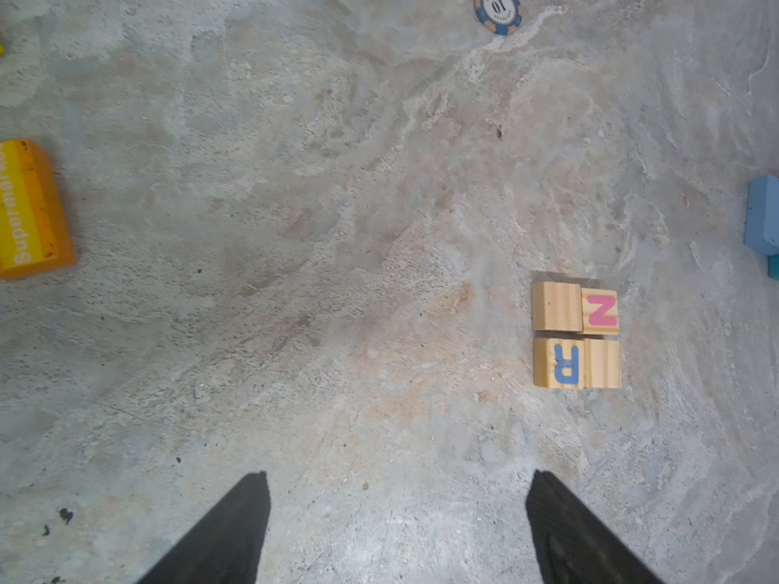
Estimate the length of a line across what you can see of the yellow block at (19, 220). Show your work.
Real size ≈ 6.1 cm
Edges: (0, 143), (33, 274)
Size in pixels = √((33 − 0)² + (274 − 143)²) = 135 px
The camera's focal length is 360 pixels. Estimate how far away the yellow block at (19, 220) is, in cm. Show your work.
Depth = focal length × real size ÷ size in pixels = 360 × 6.1 ÷ 135 = 16.3 cm
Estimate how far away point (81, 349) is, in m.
0.177
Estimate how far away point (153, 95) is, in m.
0.203
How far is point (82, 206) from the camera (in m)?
0.186
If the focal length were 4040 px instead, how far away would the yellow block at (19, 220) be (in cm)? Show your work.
Depth = focal length × real size ÷ size in pixels = 4040 × 6.1 ÷ 135 = 182.5 cm
